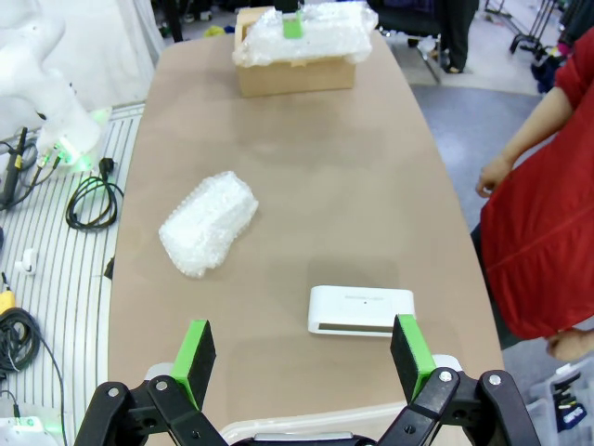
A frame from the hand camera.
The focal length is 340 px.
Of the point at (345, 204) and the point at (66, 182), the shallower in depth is the point at (345, 204).
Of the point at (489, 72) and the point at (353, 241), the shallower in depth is the point at (353, 241).
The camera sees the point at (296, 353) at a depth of 44 cm.
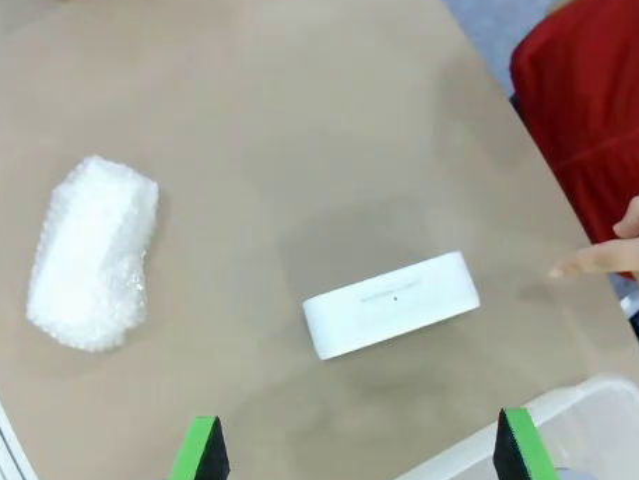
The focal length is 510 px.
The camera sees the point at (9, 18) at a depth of 50 cm.
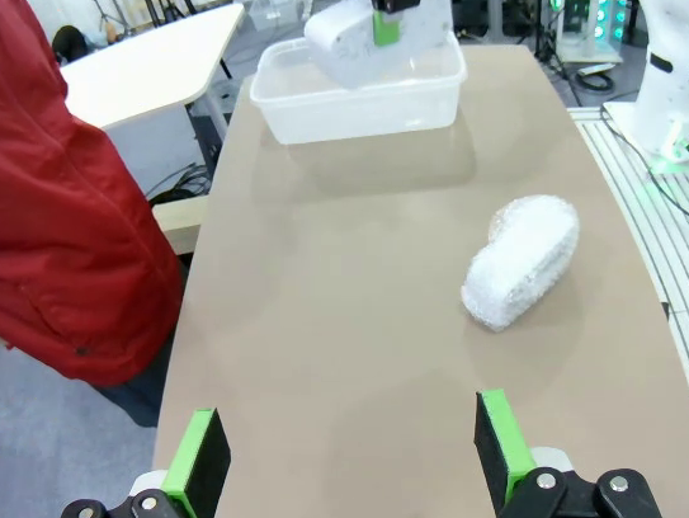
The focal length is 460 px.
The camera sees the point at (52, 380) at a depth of 159 cm.
